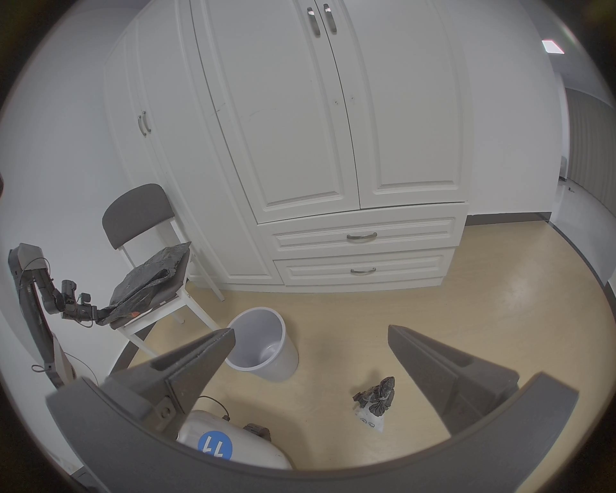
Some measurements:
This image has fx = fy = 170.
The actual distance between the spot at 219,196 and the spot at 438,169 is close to 79.2 cm.
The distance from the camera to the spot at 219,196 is 60.9 cm.
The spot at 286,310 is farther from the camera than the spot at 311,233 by 19.0 cm.
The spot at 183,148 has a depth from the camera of 49.9 cm.
